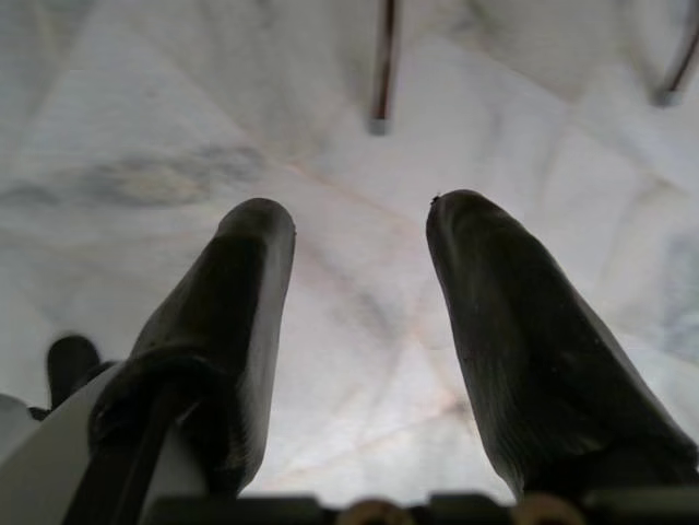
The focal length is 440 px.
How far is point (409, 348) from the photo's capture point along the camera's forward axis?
2.101 feet

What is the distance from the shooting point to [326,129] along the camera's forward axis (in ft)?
2.063

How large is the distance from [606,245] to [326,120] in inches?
18.79

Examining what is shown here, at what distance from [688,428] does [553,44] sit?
0.660 metres

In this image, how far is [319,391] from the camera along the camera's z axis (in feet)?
2.057

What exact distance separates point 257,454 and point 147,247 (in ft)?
1.941

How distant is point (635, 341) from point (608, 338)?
2.432 ft

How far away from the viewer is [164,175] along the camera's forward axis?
609 mm

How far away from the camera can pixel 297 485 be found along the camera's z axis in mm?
622

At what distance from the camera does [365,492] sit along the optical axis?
63.4 centimetres

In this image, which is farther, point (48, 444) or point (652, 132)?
point (652, 132)

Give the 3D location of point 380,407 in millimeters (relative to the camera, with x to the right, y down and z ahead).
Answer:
(48, 220, 636)

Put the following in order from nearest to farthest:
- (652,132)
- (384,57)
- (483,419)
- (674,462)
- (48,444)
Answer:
1. (674,462)
2. (483,419)
3. (48,444)
4. (384,57)
5. (652,132)

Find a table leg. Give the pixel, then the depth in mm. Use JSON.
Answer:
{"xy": [382, 66], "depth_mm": 559}

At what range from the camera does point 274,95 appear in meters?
0.623

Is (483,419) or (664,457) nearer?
(664,457)

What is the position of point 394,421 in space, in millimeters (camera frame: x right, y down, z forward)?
(69, 241, 638)

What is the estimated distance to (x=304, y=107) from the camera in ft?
2.056
